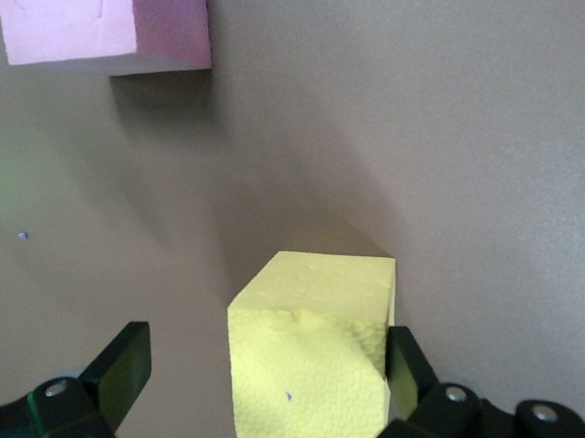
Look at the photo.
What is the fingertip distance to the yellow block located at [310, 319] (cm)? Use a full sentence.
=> The Euclidean distance from the gripper fingertips to the yellow block located at [310, 319] is 3 cm.
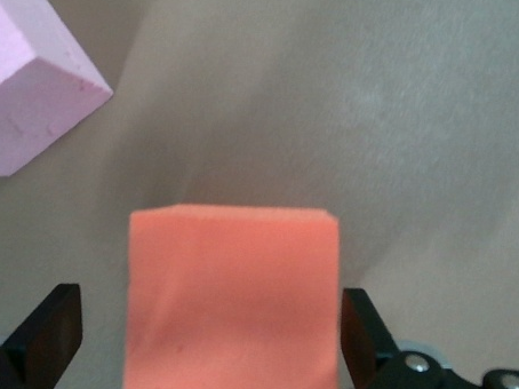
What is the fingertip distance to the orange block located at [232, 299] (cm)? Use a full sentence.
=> The Euclidean distance from the gripper fingertips to the orange block located at [232, 299] is 4 cm.
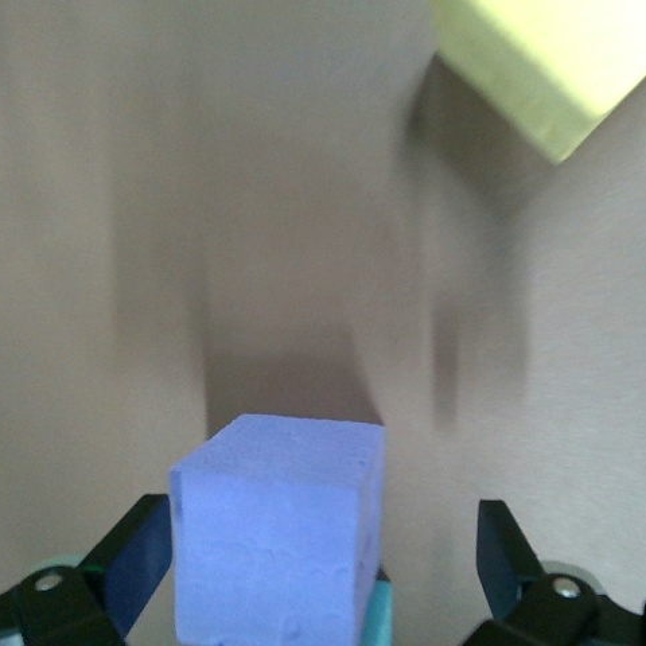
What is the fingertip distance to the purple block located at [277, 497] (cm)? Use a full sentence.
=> The Euclidean distance from the gripper fingertips to the purple block located at [277, 497] is 3 cm.
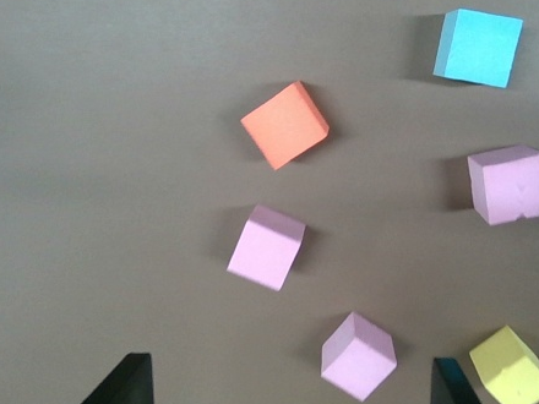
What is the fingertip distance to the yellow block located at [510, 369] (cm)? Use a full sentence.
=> The Euclidean distance from the gripper fingertips to the yellow block located at [510, 369] is 44 cm.
